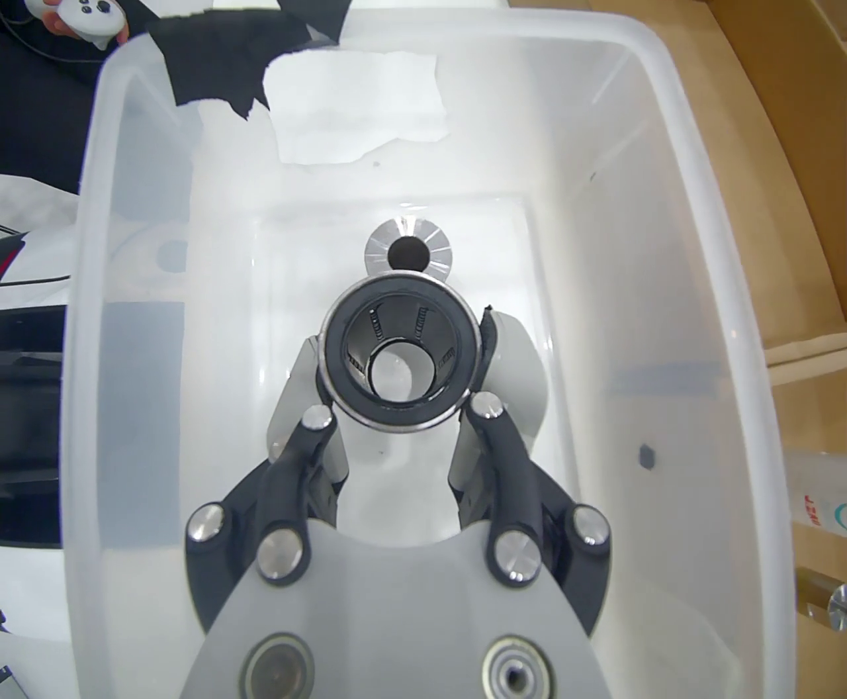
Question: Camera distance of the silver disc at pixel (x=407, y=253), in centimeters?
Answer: about 13.6 centimeters

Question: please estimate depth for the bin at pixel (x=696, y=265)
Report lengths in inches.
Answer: about 3.7 inches

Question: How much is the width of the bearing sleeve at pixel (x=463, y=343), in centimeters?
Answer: about 5.2 centimeters

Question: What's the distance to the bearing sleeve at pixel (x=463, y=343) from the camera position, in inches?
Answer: about 4.1 inches

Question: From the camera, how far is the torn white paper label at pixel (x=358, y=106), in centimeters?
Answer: about 12.8 centimeters

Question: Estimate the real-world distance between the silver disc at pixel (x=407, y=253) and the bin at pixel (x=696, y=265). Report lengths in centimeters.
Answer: about 10.2 centimeters

